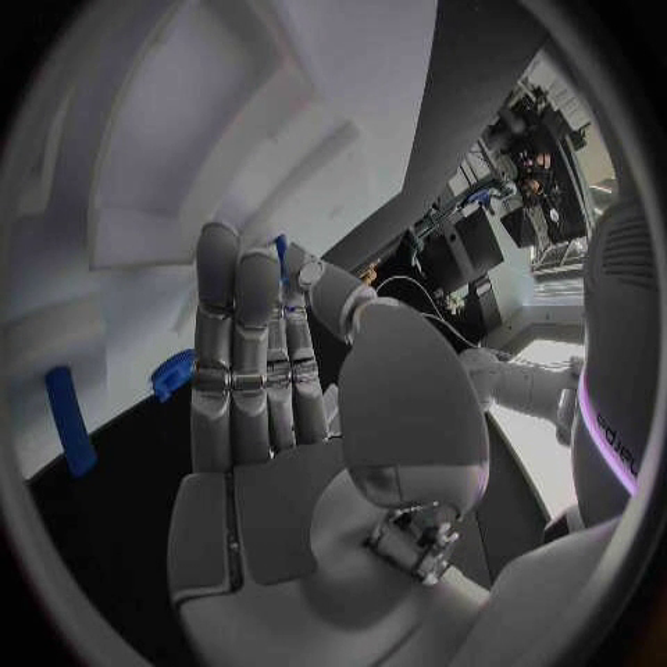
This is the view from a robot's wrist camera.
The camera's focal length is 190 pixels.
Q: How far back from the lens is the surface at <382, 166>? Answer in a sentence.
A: It's roughly 0.128 meters from the lens.
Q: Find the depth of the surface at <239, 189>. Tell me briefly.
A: Depth: 0.069 meters.
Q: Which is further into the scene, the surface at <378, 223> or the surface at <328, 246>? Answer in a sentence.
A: The surface at <378, 223> is more distant.
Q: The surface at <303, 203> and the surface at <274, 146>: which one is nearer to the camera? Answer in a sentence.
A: The surface at <274, 146> is closest.
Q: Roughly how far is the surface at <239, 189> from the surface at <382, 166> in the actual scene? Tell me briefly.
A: Somewhere around 0.119 meters.
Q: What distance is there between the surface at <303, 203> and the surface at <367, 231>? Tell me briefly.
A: roughly 0.218 meters
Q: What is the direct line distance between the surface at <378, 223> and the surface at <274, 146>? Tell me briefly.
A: Estimated: 0.272 meters.
